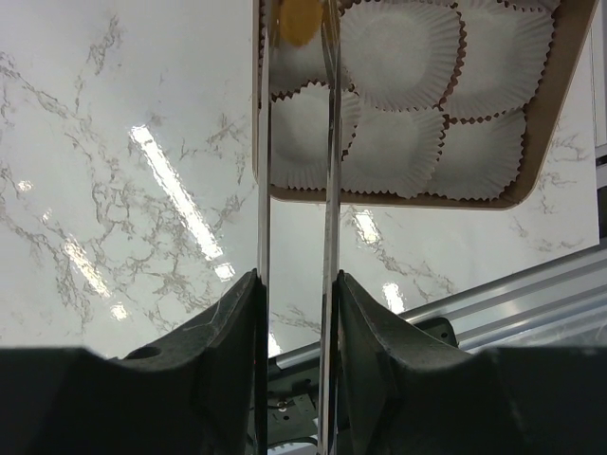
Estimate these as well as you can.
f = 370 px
### Is the box near 536,171 to the left or right of the gripper in the image?
right

### Tell me if the metal rail near 494,314 is on the right or left side of the gripper as shown in the photo.
right

### Hey, the place where the box near 536,171 is: how would the white paper cup near 306,133 have to move to get there, in the camera's left/right, up/down and forward/back? Measure in cm. Positive means right and down and forward.
14.8, 3.1, -2.7

### To get to the box near 536,171, does the metal rail near 494,314 need to travel up or down in the frame?
up

### Would the gripper's fingertips be short of the metal rail near 494,314 after a 6.8cm push forward?
Yes.

